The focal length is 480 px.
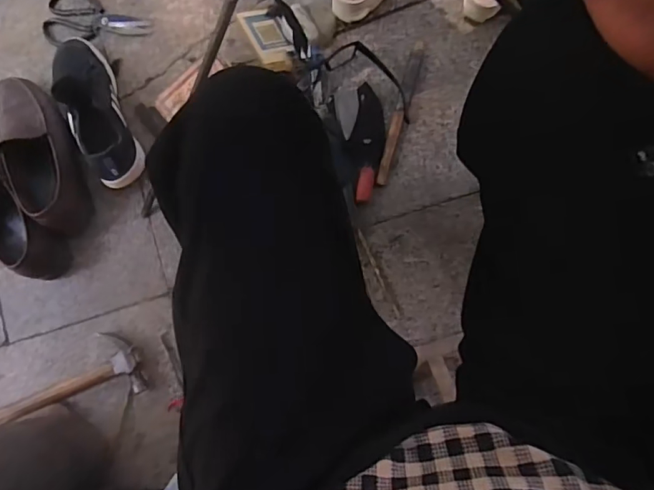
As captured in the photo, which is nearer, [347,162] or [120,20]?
[347,162]

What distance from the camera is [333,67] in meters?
0.719

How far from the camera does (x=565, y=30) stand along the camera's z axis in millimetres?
286

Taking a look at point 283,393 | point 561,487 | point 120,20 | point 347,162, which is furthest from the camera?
point 120,20

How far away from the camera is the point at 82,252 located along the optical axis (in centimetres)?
73.5

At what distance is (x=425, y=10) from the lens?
714mm

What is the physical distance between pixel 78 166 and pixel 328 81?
405 mm

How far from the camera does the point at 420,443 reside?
11.39 inches

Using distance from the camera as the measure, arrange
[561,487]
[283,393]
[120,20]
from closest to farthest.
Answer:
[561,487] → [283,393] → [120,20]

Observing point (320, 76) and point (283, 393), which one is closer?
point (283, 393)

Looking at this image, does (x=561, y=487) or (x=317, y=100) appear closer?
(x=561, y=487)

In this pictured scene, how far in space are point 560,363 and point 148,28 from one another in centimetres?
75.5

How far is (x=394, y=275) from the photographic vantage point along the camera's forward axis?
700mm

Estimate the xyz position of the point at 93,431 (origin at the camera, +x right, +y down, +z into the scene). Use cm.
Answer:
(-36.2, 28.9, 71.2)

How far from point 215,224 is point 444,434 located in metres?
0.193

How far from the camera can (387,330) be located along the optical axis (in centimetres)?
37.2

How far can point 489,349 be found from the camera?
34.3 cm

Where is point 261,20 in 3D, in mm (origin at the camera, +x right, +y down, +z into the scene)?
(-100, -339, 713)

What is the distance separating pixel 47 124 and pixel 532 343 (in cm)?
72.5

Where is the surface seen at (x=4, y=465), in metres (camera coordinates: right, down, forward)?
(-0.428, 0.292, 0.597)

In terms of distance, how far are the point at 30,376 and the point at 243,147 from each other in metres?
0.647

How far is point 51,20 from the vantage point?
767 mm

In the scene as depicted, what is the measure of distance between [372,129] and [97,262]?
479mm
